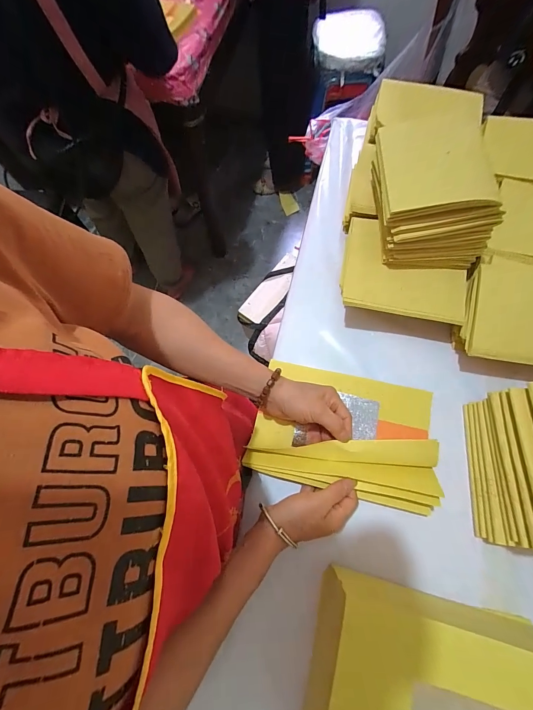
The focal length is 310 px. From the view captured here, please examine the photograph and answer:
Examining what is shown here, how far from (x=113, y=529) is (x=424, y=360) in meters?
0.439

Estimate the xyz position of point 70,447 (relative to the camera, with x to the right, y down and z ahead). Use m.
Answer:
(-0.087, 0.041, 0.140)

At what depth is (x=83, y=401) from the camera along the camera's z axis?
151 millimetres

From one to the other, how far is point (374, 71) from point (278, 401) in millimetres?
1592

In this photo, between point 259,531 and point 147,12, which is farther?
point 147,12

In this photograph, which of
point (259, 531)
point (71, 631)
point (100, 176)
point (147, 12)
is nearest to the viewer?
point (71, 631)

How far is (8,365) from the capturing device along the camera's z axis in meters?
0.133

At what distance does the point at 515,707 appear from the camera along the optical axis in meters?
0.254

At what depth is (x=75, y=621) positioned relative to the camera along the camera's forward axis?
5.07 inches

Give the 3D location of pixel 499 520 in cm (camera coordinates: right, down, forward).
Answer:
(26.1, 18.5, 35.0)

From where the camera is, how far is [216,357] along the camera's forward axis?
35.9 cm

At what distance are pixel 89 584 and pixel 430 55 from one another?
1298 millimetres

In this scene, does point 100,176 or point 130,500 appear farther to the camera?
point 100,176

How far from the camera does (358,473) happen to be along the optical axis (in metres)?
0.364

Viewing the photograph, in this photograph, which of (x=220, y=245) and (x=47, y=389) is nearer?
(x=47, y=389)

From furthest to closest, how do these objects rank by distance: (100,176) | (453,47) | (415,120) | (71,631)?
(453,47) > (100,176) > (415,120) > (71,631)

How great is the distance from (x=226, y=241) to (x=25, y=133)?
3.458 feet

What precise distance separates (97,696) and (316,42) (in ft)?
6.402

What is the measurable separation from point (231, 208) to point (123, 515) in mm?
1860

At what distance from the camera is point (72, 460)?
14.0 centimetres

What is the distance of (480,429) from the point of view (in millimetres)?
395

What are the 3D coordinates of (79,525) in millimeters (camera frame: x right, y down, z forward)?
(-83, 76, 139)

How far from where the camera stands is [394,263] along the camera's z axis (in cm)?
42.0
